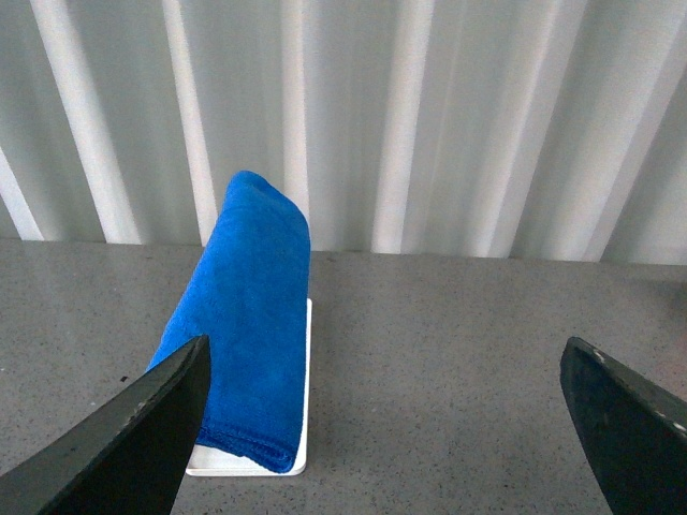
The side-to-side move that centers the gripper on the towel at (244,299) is 3.1in to the left.
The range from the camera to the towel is 12.1in.
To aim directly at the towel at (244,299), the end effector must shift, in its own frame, down.
